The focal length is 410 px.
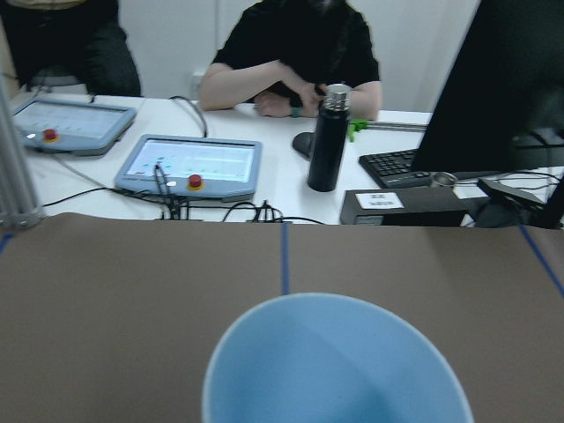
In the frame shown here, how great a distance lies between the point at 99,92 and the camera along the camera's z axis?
1217 millimetres

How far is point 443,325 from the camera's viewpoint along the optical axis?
506 millimetres

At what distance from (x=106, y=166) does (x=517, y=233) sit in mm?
809

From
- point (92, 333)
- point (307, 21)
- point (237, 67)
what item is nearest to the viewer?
point (92, 333)

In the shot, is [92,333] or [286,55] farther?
[286,55]

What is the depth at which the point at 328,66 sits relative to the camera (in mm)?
1025

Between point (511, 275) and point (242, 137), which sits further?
point (242, 137)

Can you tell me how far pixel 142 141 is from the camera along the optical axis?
92.5 cm

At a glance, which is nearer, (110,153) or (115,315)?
(115,315)

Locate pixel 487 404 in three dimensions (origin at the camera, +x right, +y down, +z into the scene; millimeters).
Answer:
(219, 207, 432)

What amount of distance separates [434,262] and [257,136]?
0.580 meters

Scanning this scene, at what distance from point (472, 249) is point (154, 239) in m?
0.473

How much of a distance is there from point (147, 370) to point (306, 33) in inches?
33.64

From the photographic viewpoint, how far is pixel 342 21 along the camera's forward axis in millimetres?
1008

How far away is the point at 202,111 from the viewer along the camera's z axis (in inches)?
43.29

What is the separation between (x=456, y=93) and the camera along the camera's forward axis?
2.060 ft

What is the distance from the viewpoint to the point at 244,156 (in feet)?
2.971

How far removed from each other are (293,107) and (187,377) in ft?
2.686

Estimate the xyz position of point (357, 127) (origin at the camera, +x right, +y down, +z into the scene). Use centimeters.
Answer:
(19.9, -21.9, 107.8)

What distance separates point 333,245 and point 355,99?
0.621 metres

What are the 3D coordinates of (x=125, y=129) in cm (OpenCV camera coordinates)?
(-38.6, -19.7, 100.1)

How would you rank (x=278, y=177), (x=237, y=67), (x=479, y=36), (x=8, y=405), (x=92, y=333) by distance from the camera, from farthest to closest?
(x=237, y=67), (x=278, y=177), (x=479, y=36), (x=92, y=333), (x=8, y=405)

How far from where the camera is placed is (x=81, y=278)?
52.2 cm
